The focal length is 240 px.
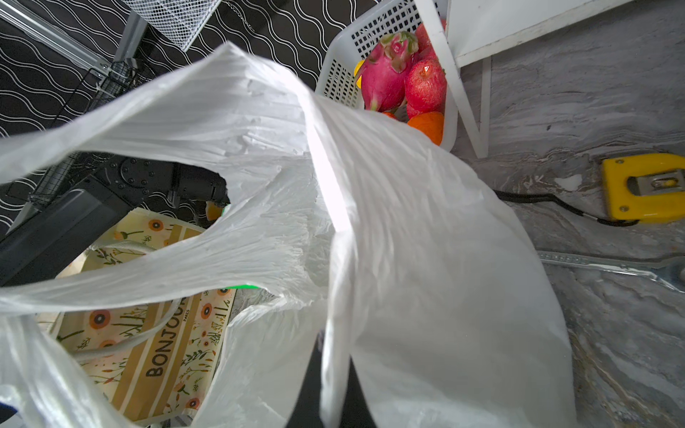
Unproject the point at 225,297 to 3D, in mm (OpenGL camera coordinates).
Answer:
(-256, -205, -586)

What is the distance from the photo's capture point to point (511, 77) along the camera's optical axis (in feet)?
1.119

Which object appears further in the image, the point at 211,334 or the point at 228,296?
the point at 228,296

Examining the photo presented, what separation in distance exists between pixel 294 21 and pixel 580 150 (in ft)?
1.715

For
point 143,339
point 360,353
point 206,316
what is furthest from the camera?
point 206,316

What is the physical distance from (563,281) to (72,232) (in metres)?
0.533

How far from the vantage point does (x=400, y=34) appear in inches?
13.14

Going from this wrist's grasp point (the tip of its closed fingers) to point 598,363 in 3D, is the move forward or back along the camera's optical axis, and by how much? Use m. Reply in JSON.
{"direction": "forward", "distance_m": 0.110}

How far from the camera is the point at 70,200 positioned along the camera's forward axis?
0.910 feet

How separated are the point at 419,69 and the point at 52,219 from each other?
1.533 feet

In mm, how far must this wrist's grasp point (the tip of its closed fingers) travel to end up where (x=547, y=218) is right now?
293

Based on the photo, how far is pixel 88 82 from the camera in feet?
2.034

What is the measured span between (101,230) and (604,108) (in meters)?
0.598

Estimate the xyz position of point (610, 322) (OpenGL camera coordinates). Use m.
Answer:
(0.245, -0.093, -0.208)

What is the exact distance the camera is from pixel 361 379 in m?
0.111

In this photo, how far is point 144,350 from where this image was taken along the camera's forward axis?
44.1 centimetres

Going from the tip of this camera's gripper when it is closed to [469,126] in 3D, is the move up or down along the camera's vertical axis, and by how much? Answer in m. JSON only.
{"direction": "up", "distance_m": 0.139}

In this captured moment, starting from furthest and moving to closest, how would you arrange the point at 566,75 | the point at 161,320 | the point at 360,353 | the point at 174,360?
the point at 174,360 > the point at 161,320 > the point at 566,75 > the point at 360,353

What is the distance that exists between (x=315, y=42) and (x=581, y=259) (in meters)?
0.564

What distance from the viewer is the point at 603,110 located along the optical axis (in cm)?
26.3

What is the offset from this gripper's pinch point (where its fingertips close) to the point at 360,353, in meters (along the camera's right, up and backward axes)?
(0.015, -0.015, -0.020)

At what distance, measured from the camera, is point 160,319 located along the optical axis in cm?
46.5

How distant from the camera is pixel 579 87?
0.932ft

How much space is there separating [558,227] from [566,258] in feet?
0.104

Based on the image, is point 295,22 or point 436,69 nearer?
point 436,69

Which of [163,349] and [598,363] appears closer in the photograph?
[598,363]

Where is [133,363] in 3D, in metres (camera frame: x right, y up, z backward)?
(-0.352, -0.264, -0.429)
